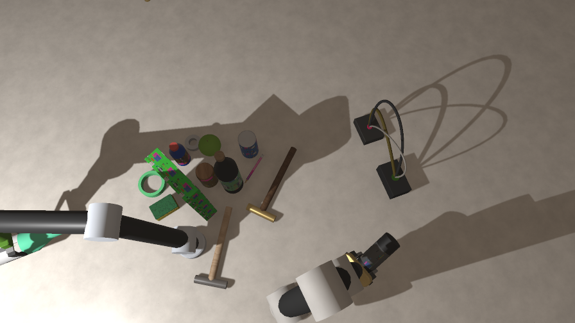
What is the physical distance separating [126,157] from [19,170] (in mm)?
402

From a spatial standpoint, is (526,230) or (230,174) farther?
(526,230)

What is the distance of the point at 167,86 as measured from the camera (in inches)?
60.09

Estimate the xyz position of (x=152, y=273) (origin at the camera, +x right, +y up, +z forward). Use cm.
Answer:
(-46.5, -38.5, 127.5)

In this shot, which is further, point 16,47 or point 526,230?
point 16,47

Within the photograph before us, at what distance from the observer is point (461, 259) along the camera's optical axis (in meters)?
1.288

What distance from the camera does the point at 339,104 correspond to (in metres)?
1.495

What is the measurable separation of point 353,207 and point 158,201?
0.702 m

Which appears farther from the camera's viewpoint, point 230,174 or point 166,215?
point 166,215

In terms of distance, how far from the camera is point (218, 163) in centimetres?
113.3

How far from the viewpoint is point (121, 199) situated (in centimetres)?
136.4

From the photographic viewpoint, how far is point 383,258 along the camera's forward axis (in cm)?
115.5

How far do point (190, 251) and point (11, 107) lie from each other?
3.298 feet

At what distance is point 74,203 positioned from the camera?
1359 mm

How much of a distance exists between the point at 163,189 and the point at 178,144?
0.183 meters

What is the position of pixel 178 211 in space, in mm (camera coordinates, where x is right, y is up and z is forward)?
(-396, -183, 1348)

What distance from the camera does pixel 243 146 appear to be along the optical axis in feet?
4.286
